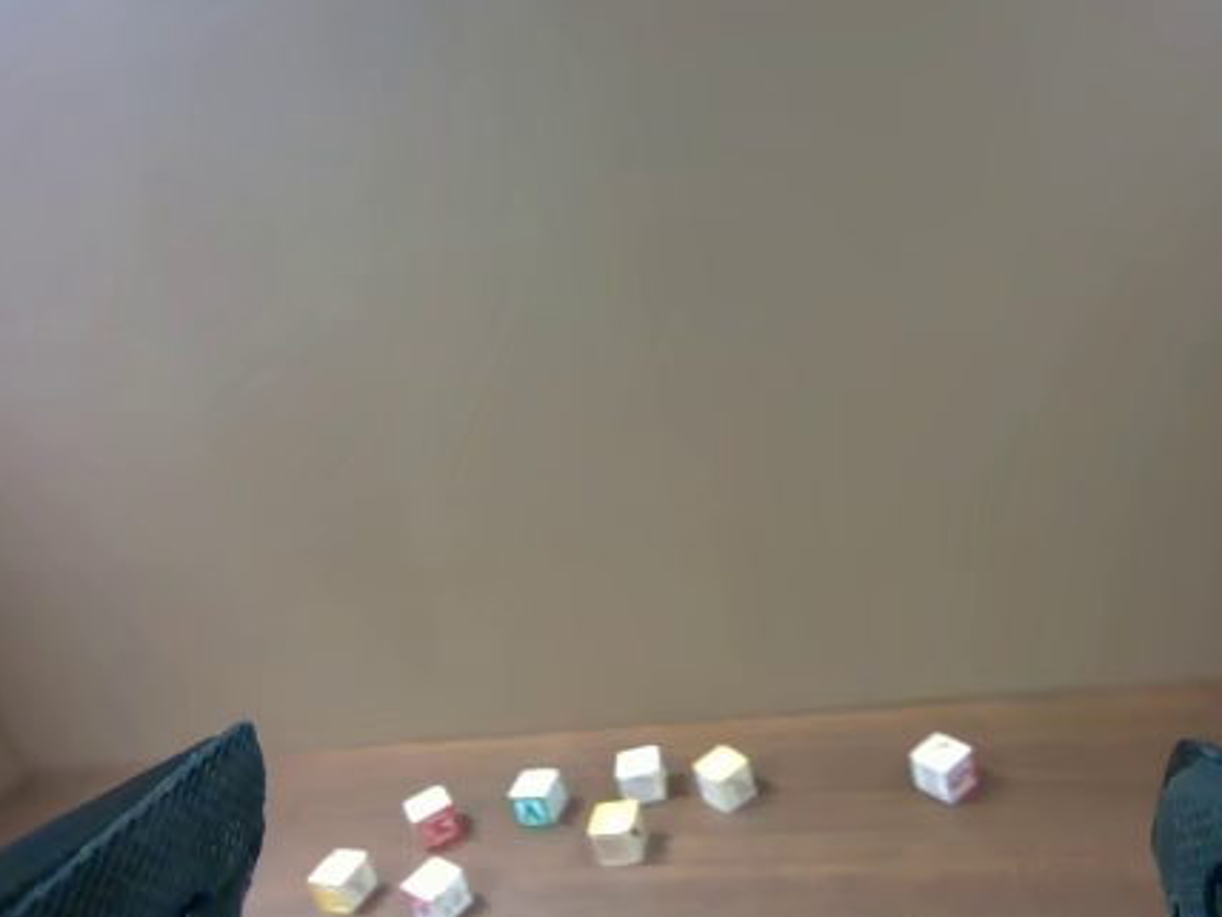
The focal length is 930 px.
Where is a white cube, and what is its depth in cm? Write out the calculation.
Position in the image: (943, 772)
Opposite edges: (911, 754), (974, 781)
Span in the image = √((974 - 911)² + (781 - 754)²) = 69 px
Physical span ≈ 4.5 cm
Depth = focal length × physical span / span in the image = 930 × 4.5 / 69 = 60.7 cm
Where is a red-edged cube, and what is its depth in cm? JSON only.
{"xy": [429, 812], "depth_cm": 70.5}
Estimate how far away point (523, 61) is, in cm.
62.9
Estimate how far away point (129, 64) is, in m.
0.686
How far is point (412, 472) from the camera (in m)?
0.765
